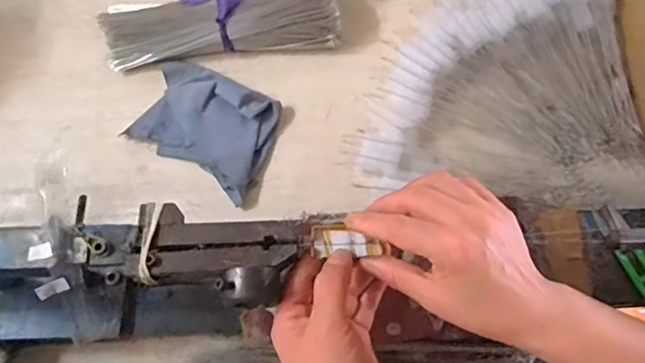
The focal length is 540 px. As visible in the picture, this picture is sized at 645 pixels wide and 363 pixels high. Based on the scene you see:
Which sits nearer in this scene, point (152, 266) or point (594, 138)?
point (152, 266)

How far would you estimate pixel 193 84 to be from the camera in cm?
58.1

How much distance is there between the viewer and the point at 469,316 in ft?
1.097

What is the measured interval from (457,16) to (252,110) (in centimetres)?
24.3

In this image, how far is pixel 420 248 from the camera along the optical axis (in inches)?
13.13

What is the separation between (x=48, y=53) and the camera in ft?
2.105

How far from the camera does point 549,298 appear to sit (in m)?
0.334

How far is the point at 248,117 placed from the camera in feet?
1.865

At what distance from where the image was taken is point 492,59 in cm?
58.7

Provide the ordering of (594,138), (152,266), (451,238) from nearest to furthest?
(451,238), (152,266), (594,138)

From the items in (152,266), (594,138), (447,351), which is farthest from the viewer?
(594,138)

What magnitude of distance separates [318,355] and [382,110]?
306mm

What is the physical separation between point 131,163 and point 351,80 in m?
0.255

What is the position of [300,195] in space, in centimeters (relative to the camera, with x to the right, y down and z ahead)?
(-2.3, 1.5, 55.9)

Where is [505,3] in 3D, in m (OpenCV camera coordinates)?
(0.196, -0.191, 0.575)

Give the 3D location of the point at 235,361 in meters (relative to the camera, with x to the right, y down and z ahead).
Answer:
(-0.078, 0.162, 0.483)

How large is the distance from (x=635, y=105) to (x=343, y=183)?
1.060ft

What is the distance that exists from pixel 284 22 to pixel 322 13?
0.138 feet

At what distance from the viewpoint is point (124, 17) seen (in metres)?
0.584

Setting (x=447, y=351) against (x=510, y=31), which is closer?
(x=447, y=351)

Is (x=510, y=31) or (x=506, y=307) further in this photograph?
(x=510, y=31)

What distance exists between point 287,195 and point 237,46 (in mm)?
181

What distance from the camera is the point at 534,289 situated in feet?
1.091
